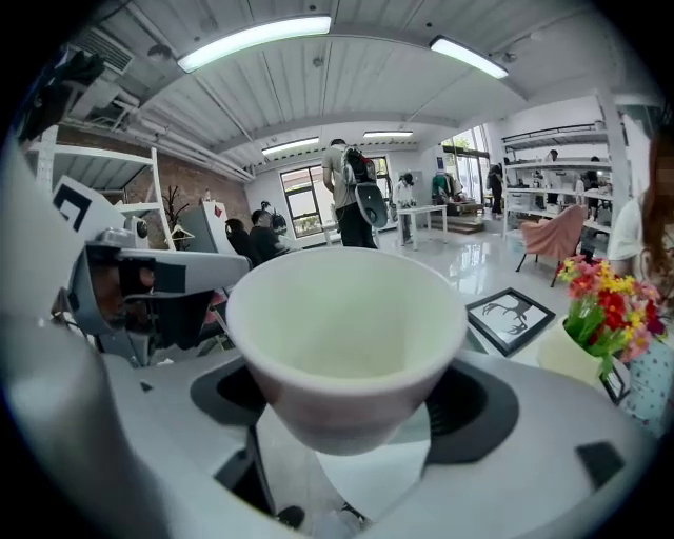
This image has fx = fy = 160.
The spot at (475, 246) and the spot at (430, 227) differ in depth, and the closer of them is the spot at (475, 246).
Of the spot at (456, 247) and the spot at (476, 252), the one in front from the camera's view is the spot at (476, 252).
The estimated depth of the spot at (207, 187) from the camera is 7.9 feet.
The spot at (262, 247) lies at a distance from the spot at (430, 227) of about 10.4 feet.
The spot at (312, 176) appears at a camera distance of 14.0 feet.
